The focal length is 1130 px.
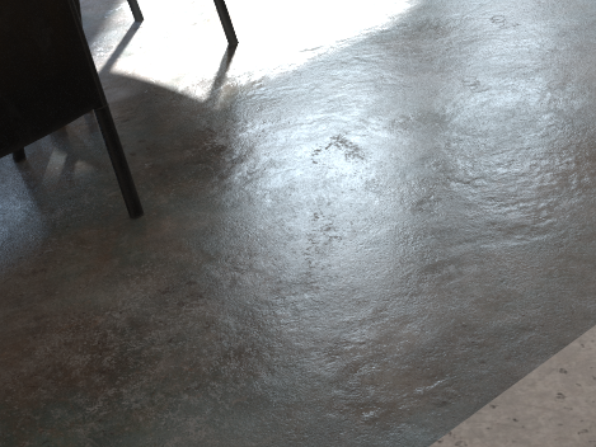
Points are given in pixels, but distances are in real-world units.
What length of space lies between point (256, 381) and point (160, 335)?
1.10 feet

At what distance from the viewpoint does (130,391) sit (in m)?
2.59

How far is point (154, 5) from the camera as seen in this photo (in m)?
5.16

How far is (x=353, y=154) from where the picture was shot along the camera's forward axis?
3.53 m

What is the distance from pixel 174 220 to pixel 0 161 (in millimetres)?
898

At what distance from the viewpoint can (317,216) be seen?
3211mm

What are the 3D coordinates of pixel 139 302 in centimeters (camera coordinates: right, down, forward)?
(-42, 21, 293)

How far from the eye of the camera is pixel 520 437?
87 cm

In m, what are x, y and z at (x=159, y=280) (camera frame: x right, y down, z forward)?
(-0.37, 0.15, 3.02)

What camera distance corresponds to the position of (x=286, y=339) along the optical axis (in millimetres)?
2697

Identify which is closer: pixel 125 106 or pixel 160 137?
pixel 160 137

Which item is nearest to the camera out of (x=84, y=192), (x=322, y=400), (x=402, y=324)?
(x=322, y=400)

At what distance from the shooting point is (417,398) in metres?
2.44

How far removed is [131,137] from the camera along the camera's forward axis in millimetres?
3885

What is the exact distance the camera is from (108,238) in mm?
3267

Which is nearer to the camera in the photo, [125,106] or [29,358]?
[29,358]

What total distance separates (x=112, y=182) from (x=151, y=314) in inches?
33.1

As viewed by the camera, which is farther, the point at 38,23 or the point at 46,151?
the point at 46,151

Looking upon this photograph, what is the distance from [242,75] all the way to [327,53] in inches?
13.1

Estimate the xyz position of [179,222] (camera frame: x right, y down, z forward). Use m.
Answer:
(-0.35, 0.00, 3.29)

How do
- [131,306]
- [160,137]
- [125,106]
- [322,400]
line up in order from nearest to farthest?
[322,400] < [131,306] < [160,137] < [125,106]

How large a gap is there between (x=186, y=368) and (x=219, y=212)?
30.2 inches

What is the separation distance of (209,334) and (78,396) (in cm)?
36
